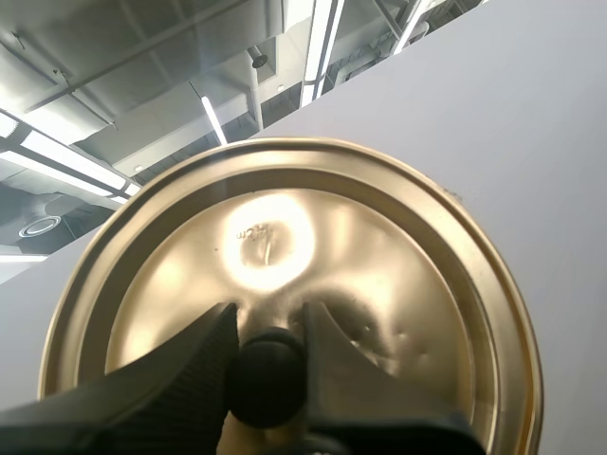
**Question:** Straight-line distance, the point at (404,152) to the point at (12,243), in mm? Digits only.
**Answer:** 2358

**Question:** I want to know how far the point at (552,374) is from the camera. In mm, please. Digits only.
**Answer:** 450

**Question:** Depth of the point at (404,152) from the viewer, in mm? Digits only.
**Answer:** 457

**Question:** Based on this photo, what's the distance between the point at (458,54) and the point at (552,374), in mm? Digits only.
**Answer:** 425

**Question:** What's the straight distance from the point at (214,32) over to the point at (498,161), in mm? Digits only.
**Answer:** 1557

